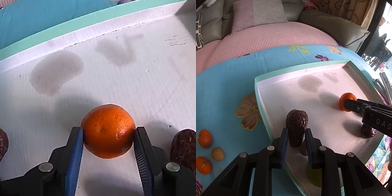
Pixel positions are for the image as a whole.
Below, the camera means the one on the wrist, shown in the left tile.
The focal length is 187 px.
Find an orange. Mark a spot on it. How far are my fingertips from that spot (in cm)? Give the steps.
Where the fingertips would meet: pixel (107, 136), depth ≈ 12.9 cm
Orange: pixel (108, 131), depth ≈ 11.7 cm
Forward = object depth - fingertip depth = 11.7 - 12.9 = -1.2 cm
Right of the fingertips ≈ 0.0 cm
Down from the fingertips ≈ -0.7 cm
Total distance = sqrt(forward^2 + right^2 + down^2) = sqrt((-1.2)^2 + 0.0^2 + (-0.7)^2) = 1.4 cm
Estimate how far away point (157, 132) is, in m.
0.142
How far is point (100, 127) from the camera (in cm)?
11.9
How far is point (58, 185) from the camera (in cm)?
7.2
